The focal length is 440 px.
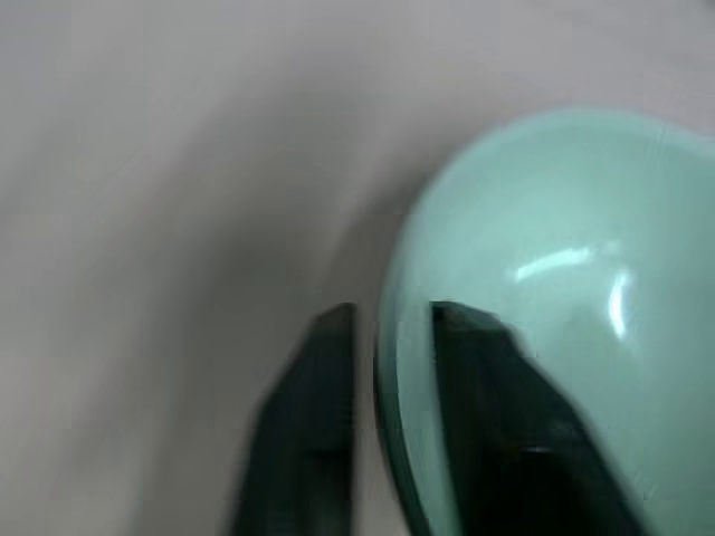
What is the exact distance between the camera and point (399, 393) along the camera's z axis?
78 mm

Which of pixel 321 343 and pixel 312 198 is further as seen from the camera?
pixel 312 198

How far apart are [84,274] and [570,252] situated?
0.145m

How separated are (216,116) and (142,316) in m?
0.076

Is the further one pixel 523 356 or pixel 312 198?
pixel 312 198

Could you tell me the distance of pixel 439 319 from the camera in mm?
84

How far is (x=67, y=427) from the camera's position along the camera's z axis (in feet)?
0.366

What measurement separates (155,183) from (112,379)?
6.3cm

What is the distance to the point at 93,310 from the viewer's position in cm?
12.5

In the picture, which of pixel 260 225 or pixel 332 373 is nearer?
pixel 332 373

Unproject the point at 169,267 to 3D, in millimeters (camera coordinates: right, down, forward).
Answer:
(-56, 0, 134)

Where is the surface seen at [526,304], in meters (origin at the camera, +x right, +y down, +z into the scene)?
(0.052, 0.011, 0.132)

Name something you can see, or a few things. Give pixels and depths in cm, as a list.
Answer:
- green bowl (559, 290): 13.5 cm

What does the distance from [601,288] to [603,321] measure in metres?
0.010

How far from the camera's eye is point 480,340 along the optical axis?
0.075 m

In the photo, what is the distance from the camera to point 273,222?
0.146 m

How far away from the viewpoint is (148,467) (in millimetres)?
110

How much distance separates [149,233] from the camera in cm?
13.7
